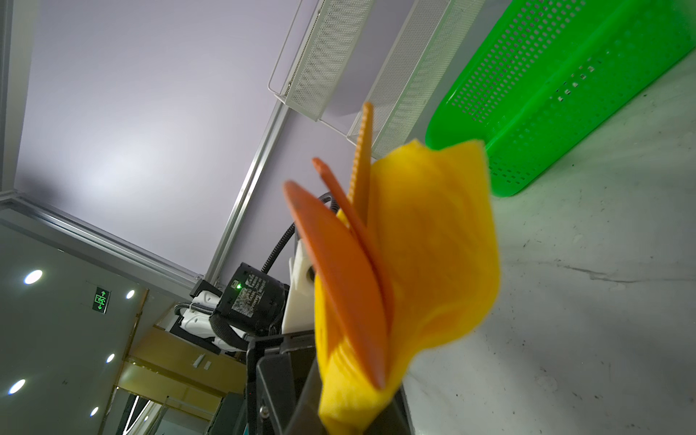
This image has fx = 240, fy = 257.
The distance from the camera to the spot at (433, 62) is 41 cm.
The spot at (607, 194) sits 23 cm from the camera.
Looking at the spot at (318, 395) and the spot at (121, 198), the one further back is the spot at (121, 198).
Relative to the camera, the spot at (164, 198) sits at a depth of 64 cm.
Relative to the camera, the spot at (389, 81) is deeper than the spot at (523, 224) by 23 cm.
